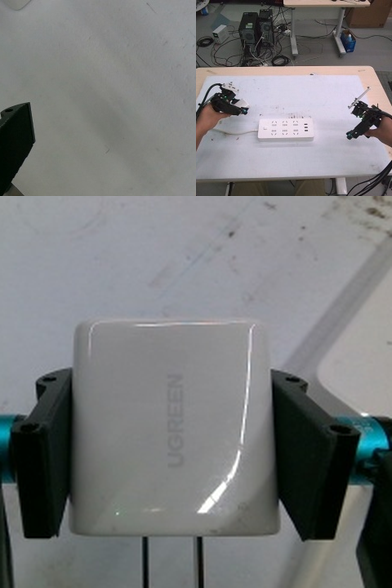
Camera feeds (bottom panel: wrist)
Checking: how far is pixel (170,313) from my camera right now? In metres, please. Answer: 0.194 m
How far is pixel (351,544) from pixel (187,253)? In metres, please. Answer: 0.163 m
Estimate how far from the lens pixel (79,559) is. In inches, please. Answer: 5.9 in
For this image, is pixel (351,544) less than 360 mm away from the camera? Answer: yes
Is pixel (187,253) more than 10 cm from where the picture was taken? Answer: yes
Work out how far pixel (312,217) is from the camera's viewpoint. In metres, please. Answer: 0.227 m
